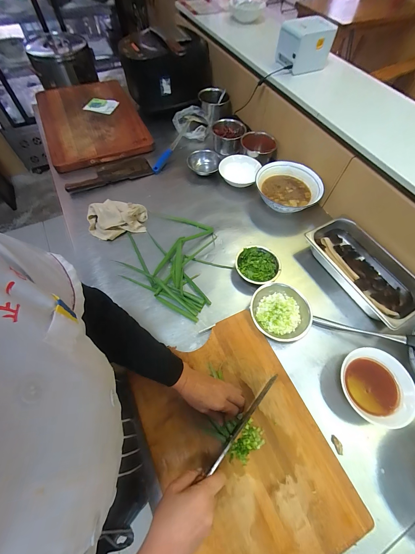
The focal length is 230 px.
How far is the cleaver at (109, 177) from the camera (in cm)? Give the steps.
Edge pixels: (64, 185), (150, 164)
Physical span: about 31.9 cm
Apparent span = sqrt((150 - 64)^2 + (185 - 164)^2) = 89 px
Depth = focal length * physical span / apparent span = 230 * 31.9 / 89 = 82.4 cm
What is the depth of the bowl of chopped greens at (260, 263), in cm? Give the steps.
Edge pixels: (234, 265), (280, 265)
Physical span: about 12.9 cm
Apparent span = 280 - 234 = 46 px
Depth = focal length * physical span / apparent span = 230 * 12.9 / 46 = 64.5 cm
